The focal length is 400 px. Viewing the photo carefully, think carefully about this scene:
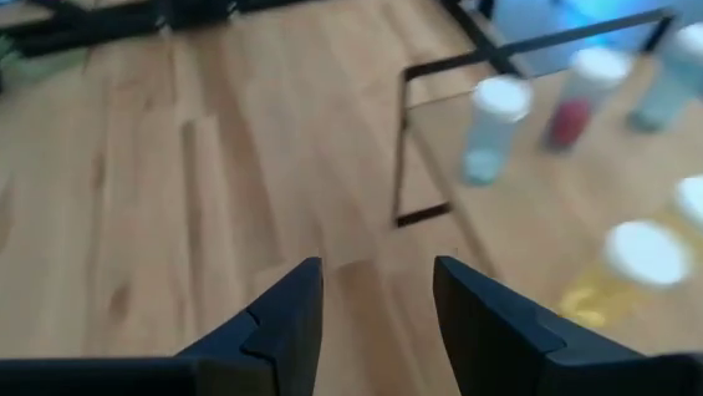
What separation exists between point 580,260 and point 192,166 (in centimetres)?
39.7

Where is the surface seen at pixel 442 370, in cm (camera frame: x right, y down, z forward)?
(7.3, 13.9, 32.3)

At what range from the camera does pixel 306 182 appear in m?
0.439

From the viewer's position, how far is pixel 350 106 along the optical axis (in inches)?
20.01

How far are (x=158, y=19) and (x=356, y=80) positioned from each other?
332mm

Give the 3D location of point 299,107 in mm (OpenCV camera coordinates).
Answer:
(-66, -114, 510)

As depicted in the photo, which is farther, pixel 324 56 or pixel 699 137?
pixel 324 56

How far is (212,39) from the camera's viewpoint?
0.608 m

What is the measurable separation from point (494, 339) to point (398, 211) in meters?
0.341

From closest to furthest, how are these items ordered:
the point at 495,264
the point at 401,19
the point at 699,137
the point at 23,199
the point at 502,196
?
the point at 495,264
the point at 502,196
the point at 699,137
the point at 23,199
the point at 401,19

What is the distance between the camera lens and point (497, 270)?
21.4 centimetres

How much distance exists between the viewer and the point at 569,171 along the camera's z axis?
0.250 metres

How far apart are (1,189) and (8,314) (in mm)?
165

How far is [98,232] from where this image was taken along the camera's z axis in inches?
16.16

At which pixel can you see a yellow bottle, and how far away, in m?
(631,272), 0.144 m

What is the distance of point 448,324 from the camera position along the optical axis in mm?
94

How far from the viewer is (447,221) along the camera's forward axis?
40.6 cm

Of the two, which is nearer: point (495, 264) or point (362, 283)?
point (495, 264)
